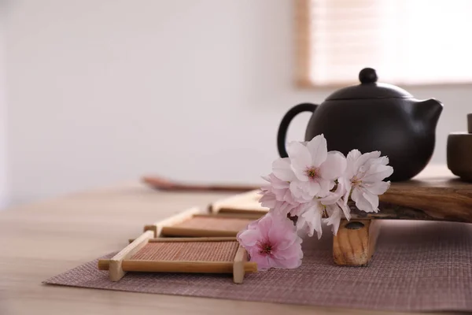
**Question:** What's the distance from my viewpoint to the point at [315, 194]?
**Answer:** 610 millimetres

**Question:** At what distance from the camera does the bamboo coaster at [180, 257] appear?
**Answer:** 624 millimetres

**Question:** Work out how far the bamboo coaster at [180, 257] is from the dark ceramic teapot at [373, 123].
**Answer:** 186 millimetres

**Question:** If I'm looking through this camera, how far away is the cherry blossom flower at [310, 168]?
**Answer:** 618 millimetres

**Question:** What's the distance between the white sakura blossom at [366, 179] and the teapot lid at [370, 89]?
**Answer:** 98 millimetres

**Question:** Along the viewing direction, how far away is the teapot lid at [370, 89]?
**Answer:** 687 millimetres

